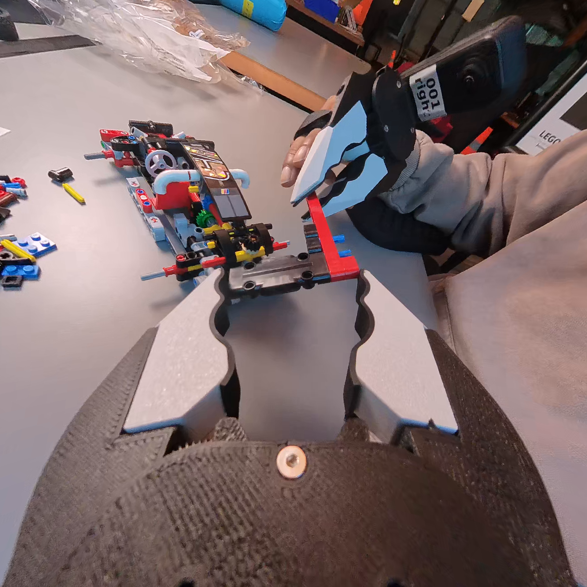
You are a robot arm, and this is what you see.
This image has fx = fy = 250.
Tell me if point (535,145) is nearer to the camera than 24 centimetres. Answer in JSON.

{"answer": false}

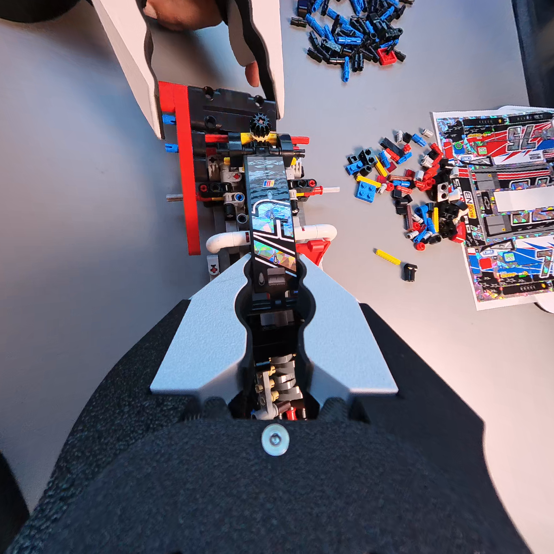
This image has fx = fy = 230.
Tell me if the black stickered panel at (271,215) is nearer to the camera than 6.2 centimetres. Answer in JSON.

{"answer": false}

